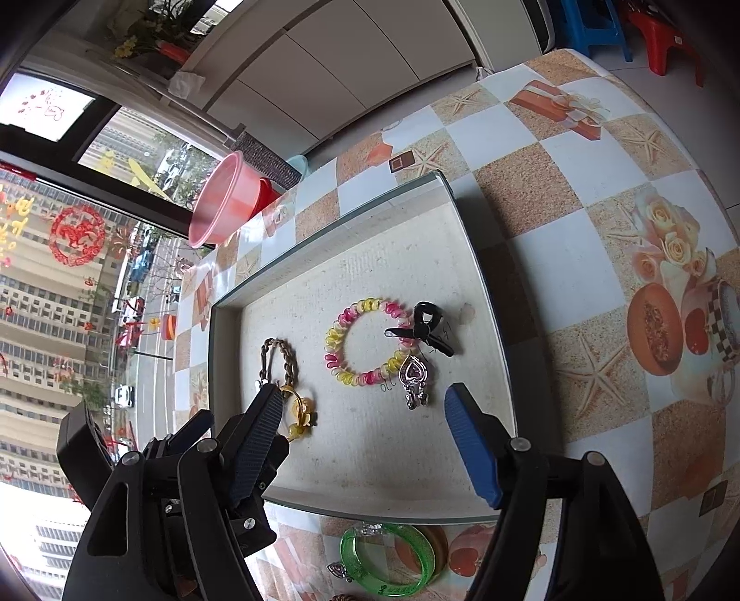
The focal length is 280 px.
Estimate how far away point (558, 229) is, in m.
0.142
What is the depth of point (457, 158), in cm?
19.6
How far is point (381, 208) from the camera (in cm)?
19.8
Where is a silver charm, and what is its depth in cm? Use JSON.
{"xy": [412, 374], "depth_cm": 17.5}
